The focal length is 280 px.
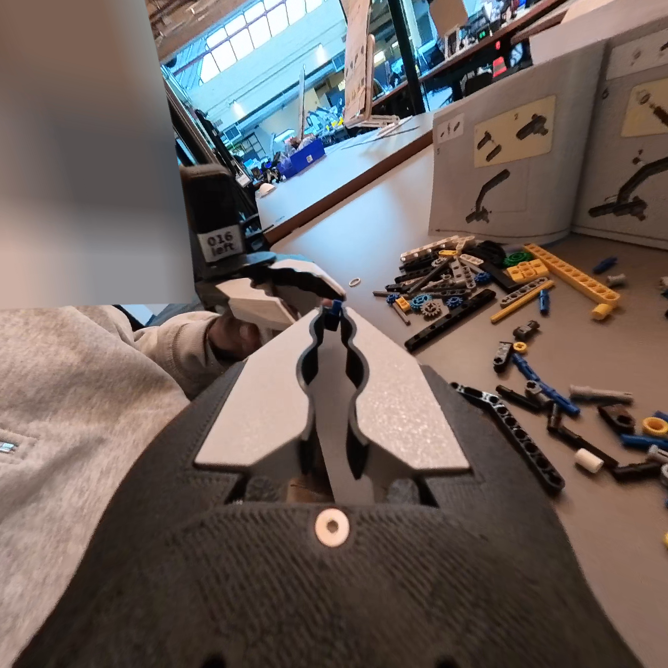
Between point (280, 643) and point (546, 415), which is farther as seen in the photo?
point (546, 415)

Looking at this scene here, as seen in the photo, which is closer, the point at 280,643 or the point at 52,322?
the point at 280,643

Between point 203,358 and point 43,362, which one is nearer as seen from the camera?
point 43,362

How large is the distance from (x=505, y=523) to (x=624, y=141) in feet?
0.90

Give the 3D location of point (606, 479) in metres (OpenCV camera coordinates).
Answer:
(0.121, 0.065, 0.125)

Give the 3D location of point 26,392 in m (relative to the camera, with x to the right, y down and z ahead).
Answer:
(-0.194, 0.037, 0.177)

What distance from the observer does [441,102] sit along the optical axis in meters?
4.17

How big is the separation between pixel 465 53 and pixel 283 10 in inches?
194.00

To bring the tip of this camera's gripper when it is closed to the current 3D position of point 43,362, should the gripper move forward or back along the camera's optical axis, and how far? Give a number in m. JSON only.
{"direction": "forward", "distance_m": 0.040}

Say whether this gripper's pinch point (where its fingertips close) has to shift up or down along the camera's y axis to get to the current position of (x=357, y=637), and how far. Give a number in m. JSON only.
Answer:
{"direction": "down", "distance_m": 0.056}

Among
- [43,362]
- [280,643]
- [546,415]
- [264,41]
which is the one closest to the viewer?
[280,643]

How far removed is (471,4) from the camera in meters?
4.84

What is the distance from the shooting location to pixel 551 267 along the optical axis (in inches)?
8.85

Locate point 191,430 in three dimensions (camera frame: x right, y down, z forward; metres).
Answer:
(-0.037, 0.025, 0.072)

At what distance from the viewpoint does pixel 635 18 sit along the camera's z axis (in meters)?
0.17

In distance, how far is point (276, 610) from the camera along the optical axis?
0.134ft

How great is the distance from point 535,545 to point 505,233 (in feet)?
0.94

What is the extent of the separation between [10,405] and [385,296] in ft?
1.00

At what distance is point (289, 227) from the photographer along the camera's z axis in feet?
2.56

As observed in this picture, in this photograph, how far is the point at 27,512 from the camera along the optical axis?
0.470ft

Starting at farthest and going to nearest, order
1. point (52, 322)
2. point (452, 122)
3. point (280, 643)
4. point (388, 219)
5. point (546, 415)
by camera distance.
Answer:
1. point (388, 219)
2. point (452, 122)
3. point (52, 322)
4. point (546, 415)
5. point (280, 643)

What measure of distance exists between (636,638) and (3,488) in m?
0.27

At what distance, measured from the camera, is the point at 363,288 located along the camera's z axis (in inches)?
14.13

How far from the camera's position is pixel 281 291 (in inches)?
9.85

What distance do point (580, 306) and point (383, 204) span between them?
1.486ft

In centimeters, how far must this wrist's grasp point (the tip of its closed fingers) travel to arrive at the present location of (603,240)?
23.9

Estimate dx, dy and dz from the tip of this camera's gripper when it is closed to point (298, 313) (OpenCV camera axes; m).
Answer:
(-0.032, -0.004, 0.100)
